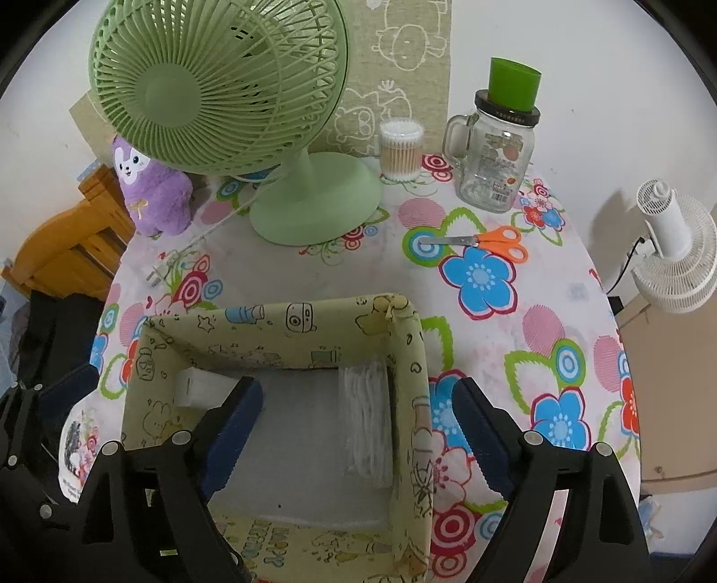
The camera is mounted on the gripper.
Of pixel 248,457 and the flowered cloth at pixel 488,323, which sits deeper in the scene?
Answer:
the flowered cloth at pixel 488,323
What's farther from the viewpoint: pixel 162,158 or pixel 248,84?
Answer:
pixel 162,158
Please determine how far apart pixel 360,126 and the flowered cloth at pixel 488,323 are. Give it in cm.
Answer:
about 31.5 cm
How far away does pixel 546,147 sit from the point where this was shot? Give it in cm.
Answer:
about 33.6 cm
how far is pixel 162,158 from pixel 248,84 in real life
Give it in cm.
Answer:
about 11.1 cm
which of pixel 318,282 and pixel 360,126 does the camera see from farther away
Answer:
pixel 360,126
